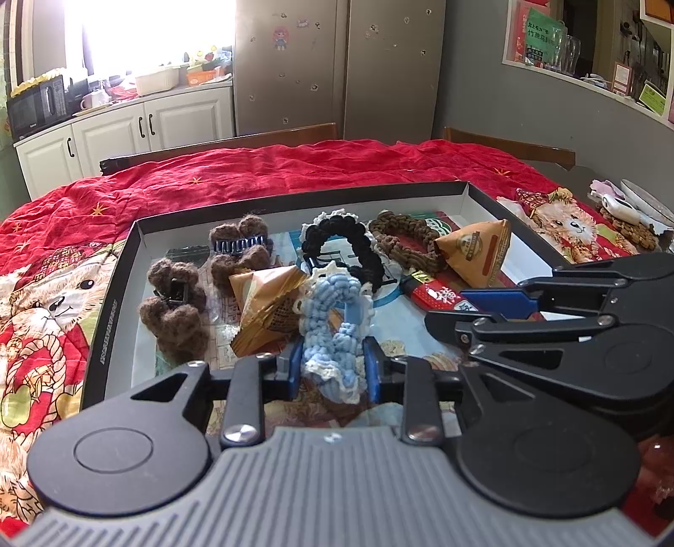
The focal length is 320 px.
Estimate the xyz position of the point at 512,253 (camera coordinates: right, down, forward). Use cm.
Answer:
(15.9, -1.2, 24.7)

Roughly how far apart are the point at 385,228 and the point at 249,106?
109.9 centimetres

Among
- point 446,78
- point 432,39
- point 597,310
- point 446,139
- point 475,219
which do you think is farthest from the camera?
point 446,78

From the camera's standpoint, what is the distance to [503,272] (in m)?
0.234

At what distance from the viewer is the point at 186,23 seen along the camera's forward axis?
1.288m

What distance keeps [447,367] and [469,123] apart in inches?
53.99

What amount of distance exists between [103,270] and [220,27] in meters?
1.868

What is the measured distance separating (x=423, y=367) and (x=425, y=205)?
0.757 feet

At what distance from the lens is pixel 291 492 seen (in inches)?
1.71

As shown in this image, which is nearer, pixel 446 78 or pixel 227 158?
pixel 227 158

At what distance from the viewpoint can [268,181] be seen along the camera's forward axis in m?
0.350

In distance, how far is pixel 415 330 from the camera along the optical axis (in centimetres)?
18.9

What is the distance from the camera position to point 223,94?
1306mm

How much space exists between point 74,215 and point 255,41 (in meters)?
1.010

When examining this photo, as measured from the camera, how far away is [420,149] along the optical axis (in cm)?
47.6

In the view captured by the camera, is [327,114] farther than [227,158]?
Yes

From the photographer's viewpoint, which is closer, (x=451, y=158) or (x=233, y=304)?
(x=233, y=304)

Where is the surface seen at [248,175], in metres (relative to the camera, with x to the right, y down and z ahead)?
(-0.105, -0.113, 0.364)

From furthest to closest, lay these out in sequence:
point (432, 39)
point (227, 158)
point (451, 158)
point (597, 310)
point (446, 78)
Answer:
point (446, 78), point (432, 39), point (451, 158), point (227, 158), point (597, 310)

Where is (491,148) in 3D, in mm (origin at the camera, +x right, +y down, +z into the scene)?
(315, -236, 536)

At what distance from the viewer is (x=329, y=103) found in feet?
3.853

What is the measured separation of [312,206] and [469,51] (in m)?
1.361

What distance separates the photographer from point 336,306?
157 millimetres
